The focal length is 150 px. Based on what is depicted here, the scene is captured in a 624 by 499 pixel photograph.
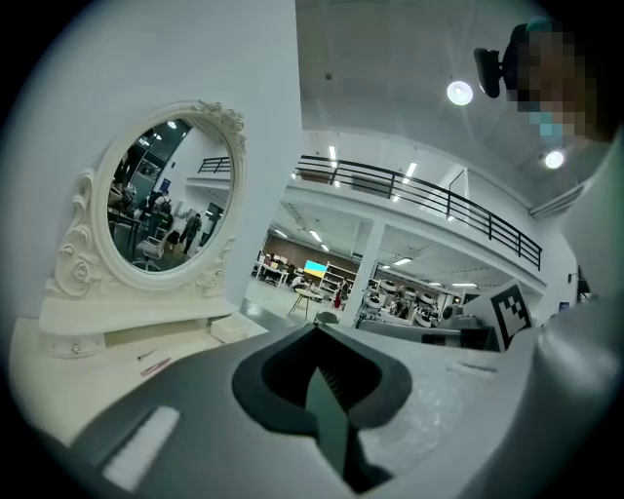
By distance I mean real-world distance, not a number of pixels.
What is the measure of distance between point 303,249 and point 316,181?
2.911 meters

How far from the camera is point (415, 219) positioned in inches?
94.38

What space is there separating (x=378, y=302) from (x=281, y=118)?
280.5 centimetres

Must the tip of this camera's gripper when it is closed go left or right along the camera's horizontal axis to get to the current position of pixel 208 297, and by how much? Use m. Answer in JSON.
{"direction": "left", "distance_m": 0.510}

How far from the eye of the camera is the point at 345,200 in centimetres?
272.3

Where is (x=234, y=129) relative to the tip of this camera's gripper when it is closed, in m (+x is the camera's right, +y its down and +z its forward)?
(-0.312, -0.516, 0.317)

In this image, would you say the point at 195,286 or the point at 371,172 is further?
the point at 371,172

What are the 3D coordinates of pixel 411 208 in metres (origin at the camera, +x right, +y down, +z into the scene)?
(1.818, -0.787, 2.402)

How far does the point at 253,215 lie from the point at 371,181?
2917mm

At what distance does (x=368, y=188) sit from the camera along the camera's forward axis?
9.247 ft

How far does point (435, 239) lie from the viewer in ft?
7.448

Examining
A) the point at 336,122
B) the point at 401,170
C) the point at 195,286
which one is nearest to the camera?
the point at 195,286

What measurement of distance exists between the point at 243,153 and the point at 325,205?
2.398 metres

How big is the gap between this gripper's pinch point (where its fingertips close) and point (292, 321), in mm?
3567

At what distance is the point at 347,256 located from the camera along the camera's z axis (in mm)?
5263

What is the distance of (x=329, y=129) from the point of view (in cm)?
346.7

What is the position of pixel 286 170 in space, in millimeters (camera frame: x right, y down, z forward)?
(-199, -568, 958)

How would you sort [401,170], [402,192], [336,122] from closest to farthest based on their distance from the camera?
1. [402,192]
2. [336,122]
3. [401,170]

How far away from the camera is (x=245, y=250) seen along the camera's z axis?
2.688 feet

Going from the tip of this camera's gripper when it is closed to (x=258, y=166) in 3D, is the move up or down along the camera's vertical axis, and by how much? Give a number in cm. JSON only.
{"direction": "up", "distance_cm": 47.9}

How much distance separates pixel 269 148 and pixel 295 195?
2401 mm

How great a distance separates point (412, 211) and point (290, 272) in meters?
4.300

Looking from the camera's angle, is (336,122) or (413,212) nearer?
(413,212)

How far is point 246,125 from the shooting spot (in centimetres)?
46.8

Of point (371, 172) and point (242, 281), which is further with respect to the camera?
point (371, 172)

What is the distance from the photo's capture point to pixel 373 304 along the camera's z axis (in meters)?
2.404

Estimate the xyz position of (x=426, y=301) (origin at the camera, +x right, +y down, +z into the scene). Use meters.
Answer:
(2.074, 0.954, 2.261)
